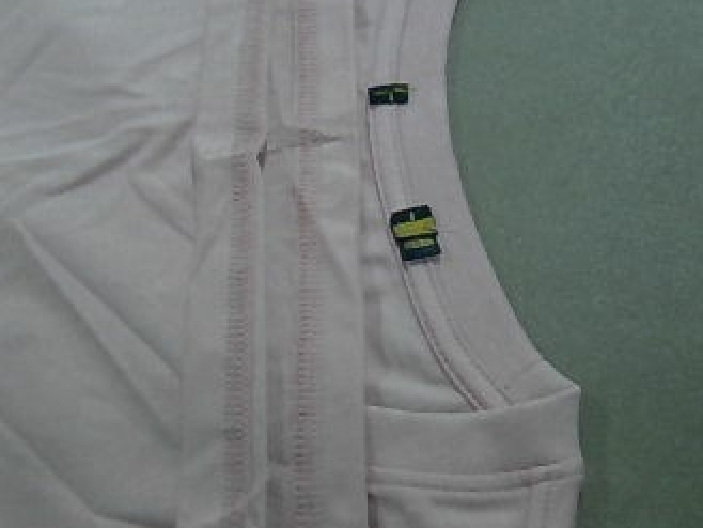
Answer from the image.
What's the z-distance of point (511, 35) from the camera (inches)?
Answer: 12.4 inches
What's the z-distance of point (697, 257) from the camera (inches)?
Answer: 10.6 inches
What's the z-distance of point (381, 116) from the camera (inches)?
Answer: 12.0 inches
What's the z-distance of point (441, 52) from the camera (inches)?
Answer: 12.4 inches
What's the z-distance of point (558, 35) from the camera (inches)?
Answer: 12.3 inches
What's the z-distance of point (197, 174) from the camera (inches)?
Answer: 11.9 inches
